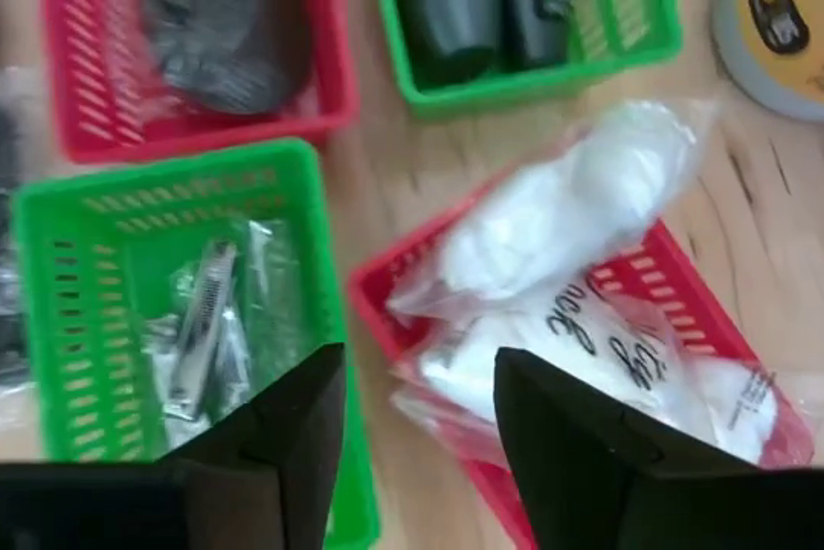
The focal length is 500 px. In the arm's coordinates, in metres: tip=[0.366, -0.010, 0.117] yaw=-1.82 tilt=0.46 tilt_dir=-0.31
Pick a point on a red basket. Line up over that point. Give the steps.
Red basket: pixel (130, 121)
Going straight down, the gripper lands at: (396, 349)
Error right in the image: about -0.117 m
Error up in the image: about 0.100 m
Image right, in the arm's axes = (cos(yaw), sin(yaw)) = (cos(-1.82), sin(-1.82)) = (-0.247, -0.969)
Image up, in the arm's axes = (-sin(yaw), cos(yaw)) = (0.969, -0.247)
Move = error right * image right + error up * image up = -0.117 * (-0.247, -0.969) + 0.100 * (0.969, -0.247) = (0.126, 0.089) m
New position = tip + move = (0.366, -0.010) + (0.126, 0.089) = (0.492, 0.079) m
Distance to move = sqrt(0.126^2 + 0.089^2) = 0.154 m
Lined up before moving (within 0.02 m)? 0.154 >= 0.02, so no
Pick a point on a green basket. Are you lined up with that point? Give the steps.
Green basket: pixel (113, 226)
Going straight down, the gripper lands at: (396, 349)
Error right in the image: about -0.121 m
Error up in the image: about 0.052 m
Image right, in the arm's axes = (cos(yaw), sin(yaw)) = (cos(-1.82), sin(-1.82)) = (-0.247, -0.969)
Image up, in the arm's axes = (-sin(yaw), cos(yaw)) = (0.969, -0.247)
Move = error right * image right + error up * image up = -0.121 * (-0.247, -0.969) + 0.052 * (0.969, -0.247) = (0.080, 0.104) m
New position = tip + move = (0.366, -0.010) + (0.080, 0.104) = (0.446, 0.094) m
Distance to move = sqrt(0.080^2 + 0.104^2) = 0.131 m
Lined up (within 0.02 m)? 0.131 >= 0.02, so no
